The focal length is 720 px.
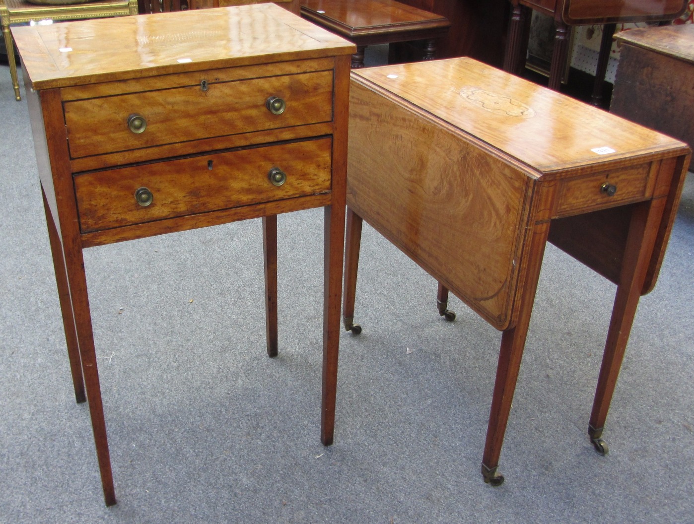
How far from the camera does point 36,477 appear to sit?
1.59 m

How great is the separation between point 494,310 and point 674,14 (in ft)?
7.36

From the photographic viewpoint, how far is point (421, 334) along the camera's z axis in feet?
6.92

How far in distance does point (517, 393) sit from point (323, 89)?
39.5 inches

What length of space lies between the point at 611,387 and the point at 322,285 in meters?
0.97

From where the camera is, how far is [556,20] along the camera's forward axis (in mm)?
2894

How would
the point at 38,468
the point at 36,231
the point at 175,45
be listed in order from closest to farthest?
the point at 175,45 < the point at 38,468 < the point at 36,231

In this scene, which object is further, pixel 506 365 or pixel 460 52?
pixel 460 52

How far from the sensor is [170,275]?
232cm

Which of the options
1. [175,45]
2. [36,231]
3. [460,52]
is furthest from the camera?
[460,52]

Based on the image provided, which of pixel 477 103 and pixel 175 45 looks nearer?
pixel 175 45

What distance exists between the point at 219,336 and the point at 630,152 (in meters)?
1.21

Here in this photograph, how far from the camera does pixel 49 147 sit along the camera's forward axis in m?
1.15

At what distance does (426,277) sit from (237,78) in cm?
127

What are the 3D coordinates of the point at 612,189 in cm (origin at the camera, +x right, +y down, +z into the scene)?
(51, -14, 137)

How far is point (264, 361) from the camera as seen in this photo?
1.97 metres

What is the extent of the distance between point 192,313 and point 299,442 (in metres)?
0.61

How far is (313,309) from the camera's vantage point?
2194 mm

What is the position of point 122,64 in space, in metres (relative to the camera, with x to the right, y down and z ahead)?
(-0.37, -0.32, 1.19)

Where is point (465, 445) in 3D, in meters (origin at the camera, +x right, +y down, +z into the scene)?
(0.28, 0.44, 1.72)

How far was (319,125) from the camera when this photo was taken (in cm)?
135

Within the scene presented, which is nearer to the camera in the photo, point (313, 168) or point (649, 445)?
point (313, 168)

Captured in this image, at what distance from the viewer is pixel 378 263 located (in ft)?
8.04
